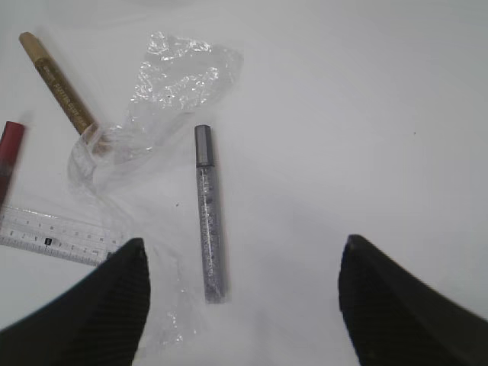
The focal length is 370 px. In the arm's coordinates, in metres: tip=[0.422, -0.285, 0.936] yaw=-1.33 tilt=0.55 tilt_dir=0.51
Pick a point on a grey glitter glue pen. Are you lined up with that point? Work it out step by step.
Grey glitter glue pen: at (207, 206)
Going straight down, the gripper lands at: (272, 224)
Gap right in the picture ≈ -0.047 m
Gap up in the picture ≈ 0.014 m
Picture right, in the arm's axes = (cos(yaw), sin(yaw)) = (cos(-1.33), sin(-1.33)) = (0.238, -0.971)
Picture up, in the arm's axes = (-sin(yaw), cos(yaw)) = (0.971, 0.238)
Move = gap right · picture right + gap up · picture up = -0.047 · (0.238, -0.971) + 0.014 · (0.971, 0.238) = (0.002, 0.049) m
Goal = tip + move = (0.422, -0.285) + (0.002, 0.049) = (0.424, -0.236) m
Distance to move = √(0.002² + 0.049²) = 0.049 m
Lined up (within 0.02 m)? 0.049 ≥ 0.02, so no
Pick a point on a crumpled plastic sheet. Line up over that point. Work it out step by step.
Crumpled plastic sheet: at (164, 91)
Going straight down, the gripper lands at: (272, 224)
Gap right in the picture ≈ -0.086 m
Gap up in the picture ≈ 0.107 m
Picture right, in the arm's axes = (cos(yaw), sin(yaw)) = (cos(-1.33), sin(-1.33)) = (0.238, -0.971)
Picture up, in the arm's axes = (-sin(yaw), cos(yaw)) = (0.971, 0.238)
Move = gap right · picture right + gap up · picture up = -0.086 · (0.238, -0.971) + 0.107 · (0.971, 0.238) = (0.083, 0.109) m
Goal = tip + move = (0.422, -0.285) + (0.083, 0.109) = (0.505, -0.176) m
Distance to move = √(0.083² + 0.109²) = 0.137 m
Lined up before moving (within 0.02 m)? 0.137 ≥ 0.02, so no
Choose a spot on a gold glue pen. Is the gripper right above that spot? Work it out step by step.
Gold glue pen: at (57, 80)
Going straight down, the gripper lands at: (272, 224)
Gap right in the picture ≈ -0.173 m
Gap up in the picture ≈ 0.118 m
Picture right, in the arm's axes = (cos(yaw), sin(yaw)) = (cos(-1.33), sin(-1.33)) = (0.238, -0.971)
Picture up, in the arm's axes = (-sin(yaw), cos(yaw)) = (0.971, 0.238)
Move = gap right · picture right + gap up · picture up = -0.173 · (0.238, -0.971) + 0.118 · (0.971, 0.238) = (0.073, 0.196) m
Goal = tip + move = (0.422, -0.285) + (0.073, 0.196) = (0.495, -0.089) m
Distance to move = √(0.073² + 0.196²) = 0.209 m
Lined up (within 0.02 m)? 0.209 ≥ 0.02, so no
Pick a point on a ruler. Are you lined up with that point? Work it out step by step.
Ruler: at (53, 236)
Going straight down, the gripper lands at: (272, 224)
Gap right in the picture ≈ -0.169 m
Gap up in the picture ≈ -0.008 m
Picture right, in the arm's axes = (cos(yaw), sin(yaw)) = (cos(-1.33), sin(-1.33)) = (0.238, -0.971)
Picture up, in the arm's axes = (-sin(yaw), cos(yaw)) = (0.971, 0.238)
Move = gap right · picture right + gap up · picture up = -0.169 · (0.238, -0.971) + (-0.008) · (0.971, 0.238) = (-0.048, 0.162) m
Goal = tip + move = (0.422, -0.285) + (-0.048, 0.162) = (0.374, -0.123) m
Distance to move = √((-0.048)² + 0.162²) = 0.169 m
Lined up (within 0.02 m)? 0.169 ≥ 0.02, so no
